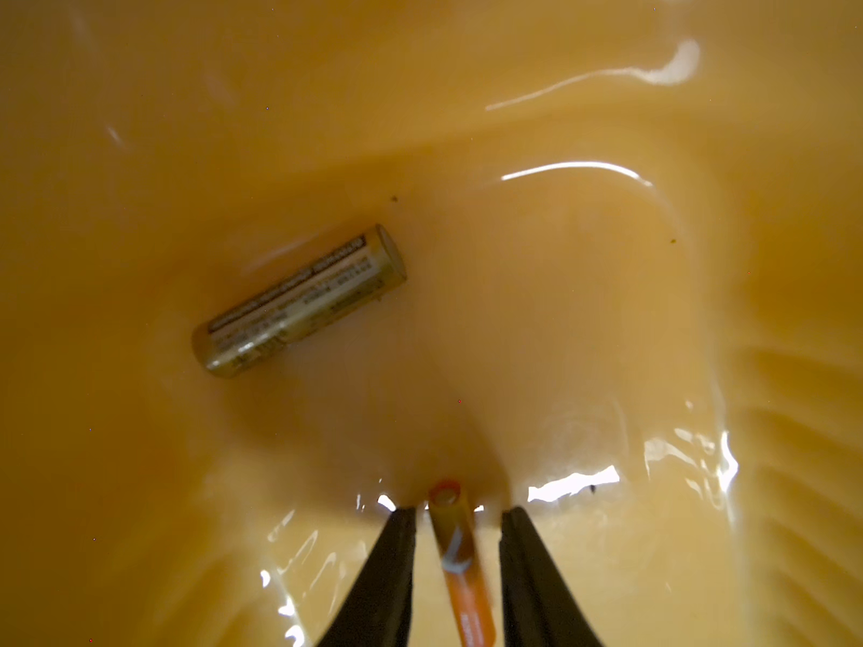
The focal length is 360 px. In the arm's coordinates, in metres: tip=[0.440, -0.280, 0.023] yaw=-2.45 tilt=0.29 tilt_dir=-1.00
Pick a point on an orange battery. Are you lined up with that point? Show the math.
Orange battery: at (449, 504)
Going straight down, the gripper lands at: (461, 522)
Offset right in the image ≈ -0.003 m
Offset up in the image ≈ 0.007 m
Image right, in the arm's axes = (cos(yaw), sin(yaw)) = (cos(-2.45), sin(-2.45)) = (-0.770, -0.638)
Image up, in the arm's axes = (-sin(yaw), cos(yaw)) = (0.638, -0.770)
Move = offset right × image right + offset up × image up = -0.003 × (-0.770, -0.638) + 0.007 × (0.638, -0.770) = (0.007, -0.003) m
New position = tip + move = (0.440, -0.280) + (0.007, -0.003) = (0.447, -0.283) m
Distance to move = √(0.007² + (-0.003)²) = 0.008 m
Lined up (within 0.02 m)? 0.008 < 0.02, so yes
